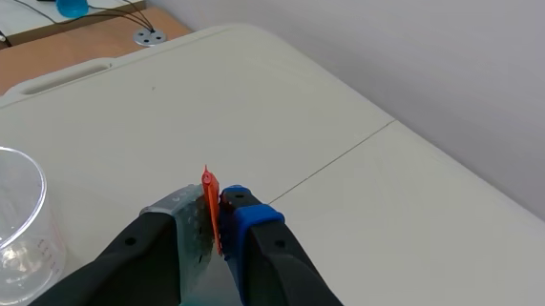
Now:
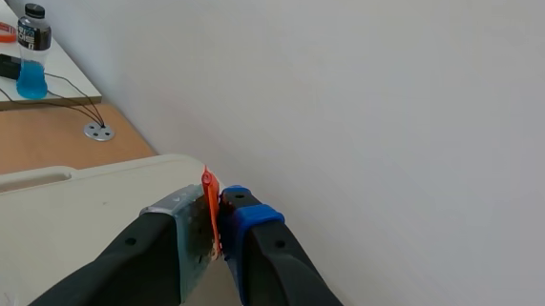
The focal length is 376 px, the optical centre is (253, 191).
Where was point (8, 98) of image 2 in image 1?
[52, 21]
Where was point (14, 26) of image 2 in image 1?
out of view
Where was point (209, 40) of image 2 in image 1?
out of view
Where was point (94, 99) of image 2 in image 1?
[138, 5]
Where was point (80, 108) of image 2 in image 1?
[126, 16]
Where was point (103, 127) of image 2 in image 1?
[153, 31]
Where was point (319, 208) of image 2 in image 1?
[420, 57]
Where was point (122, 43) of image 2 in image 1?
out of view
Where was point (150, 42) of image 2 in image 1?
out of view
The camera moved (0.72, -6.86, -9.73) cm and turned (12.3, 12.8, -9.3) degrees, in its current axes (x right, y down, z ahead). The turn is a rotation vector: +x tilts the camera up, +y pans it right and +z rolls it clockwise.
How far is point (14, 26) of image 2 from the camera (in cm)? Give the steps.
Match in image 1: out of view, so can't triangulate
Depth by eye ≈ 112.6 cm
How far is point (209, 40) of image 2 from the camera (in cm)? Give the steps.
Match in image 1: out of view, so can't triangulate
Depth by eye ≈ 75.5 cm
